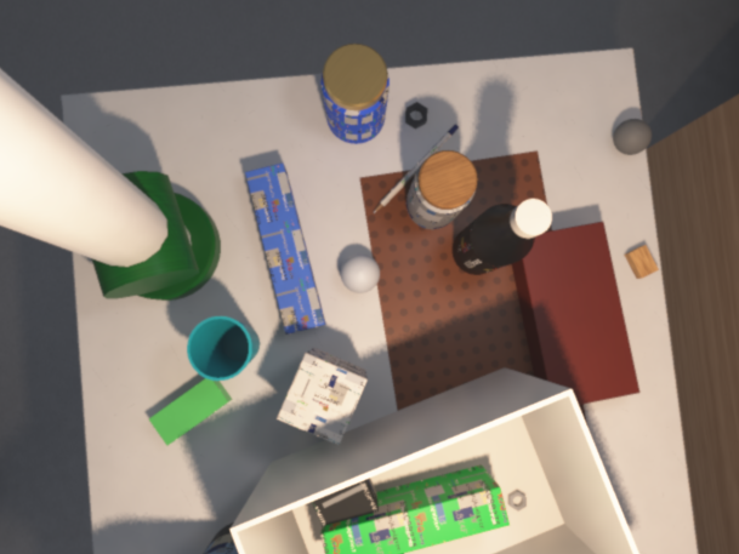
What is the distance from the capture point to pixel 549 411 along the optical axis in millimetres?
558

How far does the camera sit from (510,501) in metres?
0.67

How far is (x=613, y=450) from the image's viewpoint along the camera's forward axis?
69.2cm

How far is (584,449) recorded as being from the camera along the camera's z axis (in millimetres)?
492

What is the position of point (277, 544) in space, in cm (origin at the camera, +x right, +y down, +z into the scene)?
(-8.9, 26.1, 56.1)

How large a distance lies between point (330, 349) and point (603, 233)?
0.34 metres

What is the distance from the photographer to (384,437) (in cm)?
57.8

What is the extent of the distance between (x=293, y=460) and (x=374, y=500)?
100 mm

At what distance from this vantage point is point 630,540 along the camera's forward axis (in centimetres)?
46.9

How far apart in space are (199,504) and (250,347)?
0.753 ft

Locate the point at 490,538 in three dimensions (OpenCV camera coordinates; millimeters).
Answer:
(143, 310, 679)

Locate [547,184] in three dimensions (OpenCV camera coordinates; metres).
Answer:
(0.220, -0.113, 0.715)

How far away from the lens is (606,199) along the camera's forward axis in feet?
2.35

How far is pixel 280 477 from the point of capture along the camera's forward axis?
582 millimetres

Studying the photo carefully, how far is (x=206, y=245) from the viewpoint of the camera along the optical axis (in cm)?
66.6
